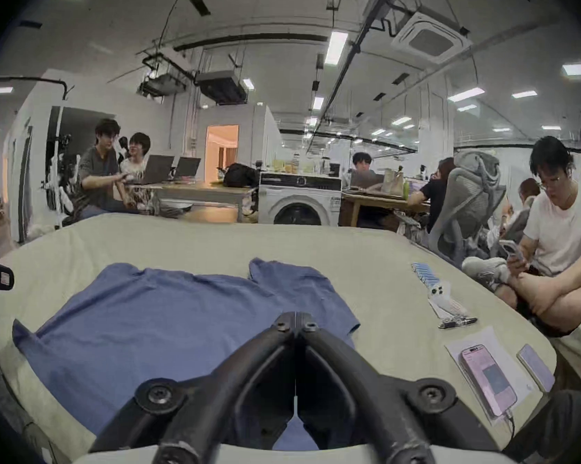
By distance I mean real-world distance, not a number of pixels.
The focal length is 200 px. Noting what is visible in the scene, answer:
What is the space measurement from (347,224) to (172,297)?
1368mm

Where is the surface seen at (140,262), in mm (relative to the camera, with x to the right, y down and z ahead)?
(-465, 97, 494)

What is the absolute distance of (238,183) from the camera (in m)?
1.279

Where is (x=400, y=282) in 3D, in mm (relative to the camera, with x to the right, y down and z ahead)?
(323, 150, 513)

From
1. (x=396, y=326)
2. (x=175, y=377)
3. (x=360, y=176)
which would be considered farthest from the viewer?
(x=360, y=176)

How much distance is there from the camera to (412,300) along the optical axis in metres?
0.421

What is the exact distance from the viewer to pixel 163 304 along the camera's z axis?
0.352 meters

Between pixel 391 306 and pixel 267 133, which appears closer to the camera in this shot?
pixel 391 306

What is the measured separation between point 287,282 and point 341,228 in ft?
2.382

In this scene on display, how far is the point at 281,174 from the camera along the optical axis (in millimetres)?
1339

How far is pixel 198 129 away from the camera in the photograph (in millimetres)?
5427

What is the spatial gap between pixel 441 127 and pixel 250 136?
6183 mm

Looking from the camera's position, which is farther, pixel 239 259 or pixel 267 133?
pixel 267 133

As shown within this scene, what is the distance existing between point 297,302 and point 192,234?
61.1cm

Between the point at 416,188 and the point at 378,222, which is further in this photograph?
the point at 378,222

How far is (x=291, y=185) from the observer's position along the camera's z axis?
1.348 metres

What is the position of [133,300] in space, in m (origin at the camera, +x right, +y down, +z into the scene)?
(-0.354, 0.156, 0.336)

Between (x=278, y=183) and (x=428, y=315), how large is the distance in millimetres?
1193

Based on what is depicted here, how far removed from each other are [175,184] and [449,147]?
7062 mm

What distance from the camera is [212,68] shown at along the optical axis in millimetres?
4615

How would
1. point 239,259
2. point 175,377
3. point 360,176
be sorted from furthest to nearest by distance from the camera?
point 360,176 > point 239,259 > point 175,377

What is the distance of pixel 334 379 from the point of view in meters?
0.062

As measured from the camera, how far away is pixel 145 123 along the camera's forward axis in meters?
4.003
